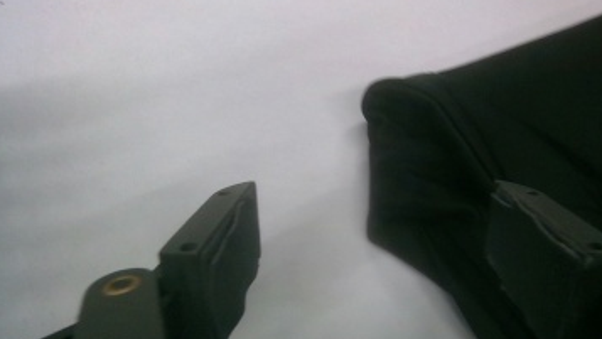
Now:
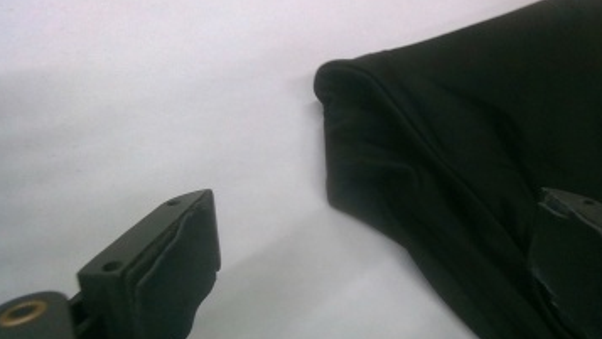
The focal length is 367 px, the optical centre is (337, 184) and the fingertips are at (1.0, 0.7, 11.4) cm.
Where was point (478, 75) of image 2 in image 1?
[536, 99]
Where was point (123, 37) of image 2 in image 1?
[156, 44]
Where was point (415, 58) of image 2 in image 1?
[469, 78]
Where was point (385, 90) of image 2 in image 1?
[443, 108]
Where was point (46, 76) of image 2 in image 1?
[75, 85]
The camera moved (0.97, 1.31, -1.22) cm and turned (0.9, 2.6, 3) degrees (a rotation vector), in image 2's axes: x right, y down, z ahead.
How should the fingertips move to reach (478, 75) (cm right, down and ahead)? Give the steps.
In image 1: (536, 99)
Lens distortion: small
Without the rotation = (536, 99) rotated by (-0.9, -2.6, -3) degrees = (510, 97)
Disparity in x = 510 - 478 = 32 px
Pixels from centre = 510 - 337 = 173 px
Depth = (focal length * move right - pixels from centre * move ahead) / disparity = (367 * 0.97 - 173 * (-1.22)) / 32 = (355.99 - (-211.06)) / 32 = 567.05 / 32 = 17.7 cm
Right of the camera = (x - centre x) * depth / focal length = (478 - 337) * 17.7 / 367 = 6.8 cm
Down from the camera = (y - centre y) * depth / focal length = (75 - 184) * 17.7 / 367 = -5.3 cm
From the fingertips = (right, down, depth) - fingertips = (6.8, -5.3, 17.7) - (1.0, 0.7, 11.4) = (5.8, -6.0, 6.3) cm
Between the fingers? no
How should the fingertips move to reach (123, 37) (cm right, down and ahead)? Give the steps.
In image 1: (156, 44)
Lens distortion: small
Without the rotation = (156, 44) rotated by (-0.9, -2.6, -3) degrees = (129, 58)
Disparity in y = 58 - 37 = 21 px
Pixels from centre = 58 - 184 = -126 px
Depth = (focal length * move down - pixels from centre * move ahead) / disparity = (367 * 1.31 - (-126) * (-1.22)) / 21 = (480.77 - 153.72) / 21 = 327.05 / 21 = 15.6 cm
Right of the camera = (x - centre x) * depth / focal length = (123 - 337) * 15.6 / 367 = -9.1 cm
Down from the camera = (y - centre y) * depth / focal length = (37 - 184) * 15.6 / 367 = -6.2 cm
From the fingertips = (right, down, depth) - fingertips = (-9.1, -6.2, 15.6) - (1.0, 0.7, 11.4) = (-10.1, -6.9, 4.2) cm
Between the fingers? no
